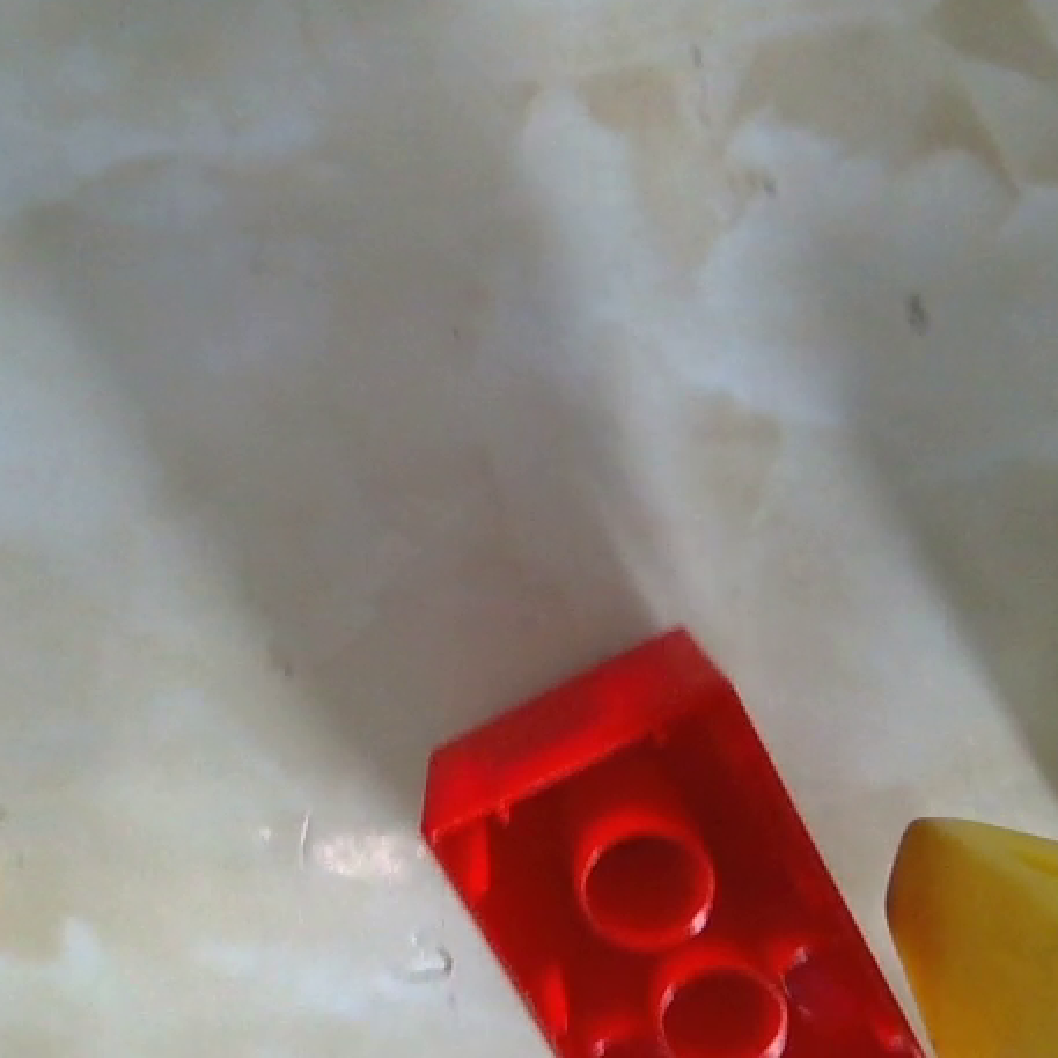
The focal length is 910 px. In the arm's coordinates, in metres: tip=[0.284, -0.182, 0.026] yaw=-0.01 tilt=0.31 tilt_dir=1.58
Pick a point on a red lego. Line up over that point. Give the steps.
Red lego: pixel (665, 880)
Where the gripper would land: (437, 860)
Error right in the image: about 0.022 m
Error up in the image: about 0.001 m
Image right, in the arm's axes = (cos(yaw), sin(yaw)) = (cos(-0.01), sin(-0.01)) = (1.000, -0.010)
Image up, in the arm's axes = (-sin(yaw), cos(yaw)) = (0.010, 1.000)
Move = error right * image right + error up * image up = 0.022 * (1.000, -0.010) + 0.001 * (0.010, 1.000) = (0.022, 0.001) m
Target = tip + move = (0.284, -0.182) + (0.022, 0.001) = (0.306, -0.181) m
Length of the move = sqrt(0.022^2 + 0.001^2) = 0.022 m
Lined up before the move (within 0.02 m)? 0.022 >= 0.02, so no
